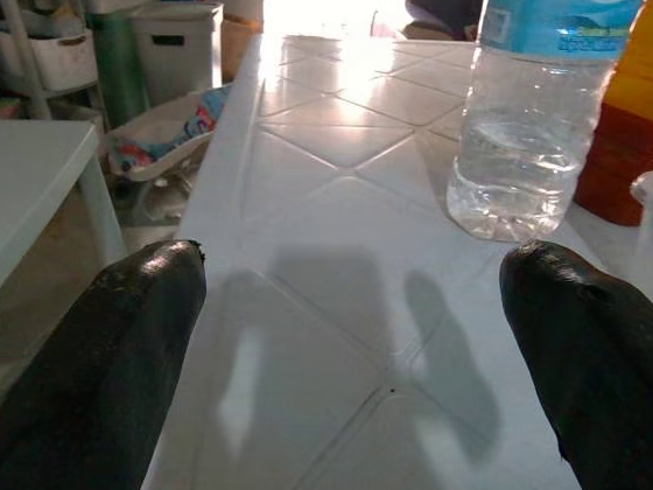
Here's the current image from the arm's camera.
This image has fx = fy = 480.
Point to any bare tabletop, then give the depth in inches. Answer: (334, 307), 7.4 inches
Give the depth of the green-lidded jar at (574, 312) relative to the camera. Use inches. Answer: This image doesn't seem to have a green-lidded jar in it.
